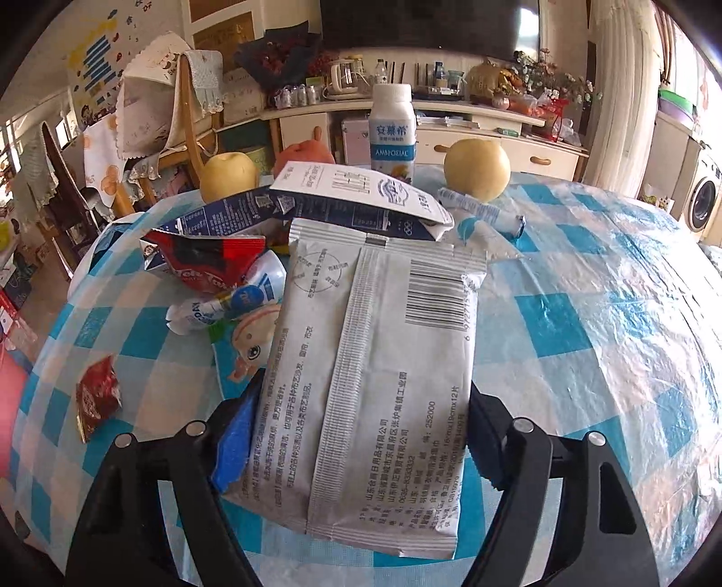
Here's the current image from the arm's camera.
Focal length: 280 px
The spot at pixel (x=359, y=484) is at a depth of 7.5 centimeters.
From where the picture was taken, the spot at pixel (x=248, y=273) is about 16.5 centimeters away.
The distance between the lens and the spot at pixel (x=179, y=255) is 14.9 centimeters.
